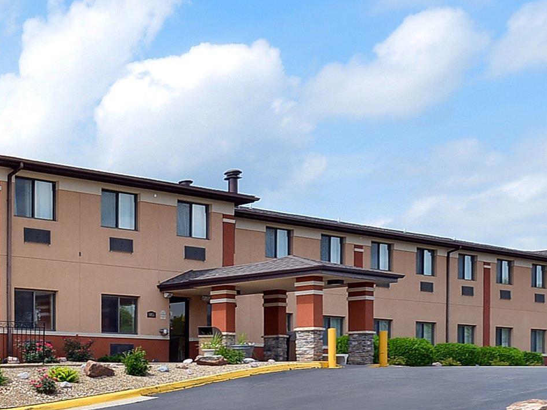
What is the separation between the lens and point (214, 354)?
29.0m

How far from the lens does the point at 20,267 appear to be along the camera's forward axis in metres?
29.2

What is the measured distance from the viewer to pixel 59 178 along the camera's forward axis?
99.7ft

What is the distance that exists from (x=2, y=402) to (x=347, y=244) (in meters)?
21.9

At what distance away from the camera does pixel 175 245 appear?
110 feet

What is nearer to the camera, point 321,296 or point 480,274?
point 321,296

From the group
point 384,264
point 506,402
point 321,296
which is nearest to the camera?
point 506,402

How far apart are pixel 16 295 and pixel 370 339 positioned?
11.3m

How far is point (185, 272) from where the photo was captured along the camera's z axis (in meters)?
33.6

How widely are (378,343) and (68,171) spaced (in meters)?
12.3

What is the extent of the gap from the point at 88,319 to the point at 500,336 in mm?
23773

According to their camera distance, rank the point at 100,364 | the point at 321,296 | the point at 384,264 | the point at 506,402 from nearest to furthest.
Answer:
the point at 506,402, the point at 100,364, the point at 321,296, the point at 384,264

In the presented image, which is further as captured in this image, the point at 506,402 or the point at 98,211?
the point at 98,211

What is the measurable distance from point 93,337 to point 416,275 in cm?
1771

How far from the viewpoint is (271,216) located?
37.7 metres

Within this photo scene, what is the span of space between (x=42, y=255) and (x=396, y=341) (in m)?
13.5

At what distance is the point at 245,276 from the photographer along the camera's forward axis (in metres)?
30.0

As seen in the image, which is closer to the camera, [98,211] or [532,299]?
[98,211]

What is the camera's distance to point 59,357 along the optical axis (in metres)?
29.5

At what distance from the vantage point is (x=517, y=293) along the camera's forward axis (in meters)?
48.4

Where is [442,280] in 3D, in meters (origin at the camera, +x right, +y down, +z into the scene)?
(7.62, 3.43, 44.72)

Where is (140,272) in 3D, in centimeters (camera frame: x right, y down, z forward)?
(-443, 225, 3236)

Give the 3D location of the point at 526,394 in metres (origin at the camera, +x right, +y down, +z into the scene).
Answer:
(5.02, 3.77, 19.71)
